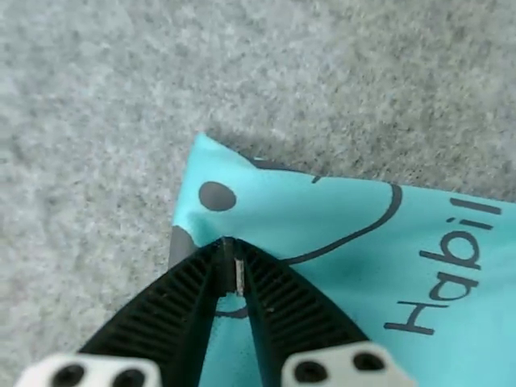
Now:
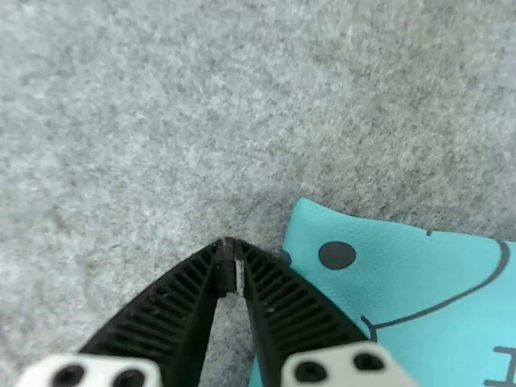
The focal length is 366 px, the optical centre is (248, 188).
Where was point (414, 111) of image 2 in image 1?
[394, 61]
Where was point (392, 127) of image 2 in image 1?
[370, 77]
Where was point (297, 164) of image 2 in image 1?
[268, 110]
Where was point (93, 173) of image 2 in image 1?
[54, 104]
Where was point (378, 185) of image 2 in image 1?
[352, 138]
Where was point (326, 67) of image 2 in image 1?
[304, 5]
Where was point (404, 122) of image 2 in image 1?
[384, 72]
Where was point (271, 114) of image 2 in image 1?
[243, 53]
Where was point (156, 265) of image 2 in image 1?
[118, 205]
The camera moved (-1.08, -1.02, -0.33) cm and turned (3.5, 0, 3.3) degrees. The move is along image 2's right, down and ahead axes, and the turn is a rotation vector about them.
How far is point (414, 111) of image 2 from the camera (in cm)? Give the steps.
In image 1: (394, 61)
Lens distortion: small
Without the rotation = (394, 61) rotated by (-3.5, 0, -3.3) degrees = (384, 78)
Disparity in y = 78 − 111 = -33 px
Pixels from centre = 78 − 188 = -110 px
Depth = (focal length × move down − pixels from centre × move ahead) / disparity = (366 × (-1.02) − (-110) × (-0.33)) / (-33) = (-373.32 − 36.3) / (-33) = -409.62 / (-33) = 12.4 cm
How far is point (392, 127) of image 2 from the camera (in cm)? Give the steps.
In image 1: (370, 77)
Lens distortion: small
Without the rotation = (370, 77) rotated by (-3.5, 0, -3.3) degrees = (362, 94)
Disparity in y = 94 − 127 = -33 px
Pixels from centre = 94 − 188 = -94 px
Depth = (focal length × move down − pixels from centre × move ahead) / disparity = (366 × (-1.02) − (-94) × (-0.33)) / (-33) = (-373.32 − 31.02) / (-33) = -404.34 / (-33) = 12.3 cm
